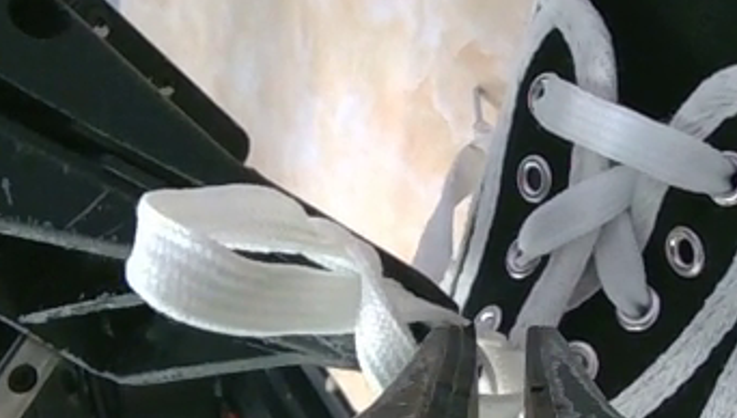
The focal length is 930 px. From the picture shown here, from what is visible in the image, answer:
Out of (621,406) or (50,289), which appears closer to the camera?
(621,406)

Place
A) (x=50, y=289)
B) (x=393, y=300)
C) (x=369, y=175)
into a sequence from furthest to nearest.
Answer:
(x=369, y=175)
(x=50, y=289)
(x=393, y=300)

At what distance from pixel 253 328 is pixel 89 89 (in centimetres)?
5.0

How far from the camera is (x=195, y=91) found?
0.211 metres

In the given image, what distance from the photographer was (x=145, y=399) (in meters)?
0.507

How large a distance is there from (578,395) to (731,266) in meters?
0.048

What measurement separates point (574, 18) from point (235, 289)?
0.079m

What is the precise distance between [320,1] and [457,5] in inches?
4.11

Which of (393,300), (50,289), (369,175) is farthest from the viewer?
(369,175)

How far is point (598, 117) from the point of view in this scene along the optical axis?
0.157 meters

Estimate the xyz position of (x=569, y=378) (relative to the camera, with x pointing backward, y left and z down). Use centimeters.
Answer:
(-11.4, -2.5, 2.1)

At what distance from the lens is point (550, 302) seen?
165 millimetres

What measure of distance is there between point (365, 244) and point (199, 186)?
2.8 centimetres

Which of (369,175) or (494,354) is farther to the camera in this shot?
(369,175)

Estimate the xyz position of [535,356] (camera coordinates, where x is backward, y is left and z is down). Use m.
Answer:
(-0.125, -0.023, 0.020)

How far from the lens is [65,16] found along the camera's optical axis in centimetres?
16.0

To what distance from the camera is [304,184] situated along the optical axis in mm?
421

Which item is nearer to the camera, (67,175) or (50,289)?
(67,175)

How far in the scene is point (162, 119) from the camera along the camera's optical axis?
0.512ft

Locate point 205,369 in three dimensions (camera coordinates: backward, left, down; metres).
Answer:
(-0.186, 0.030, 0.031)

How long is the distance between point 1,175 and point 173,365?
0.055m

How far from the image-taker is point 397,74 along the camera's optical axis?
32.7 cm

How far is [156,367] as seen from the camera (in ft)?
0.625
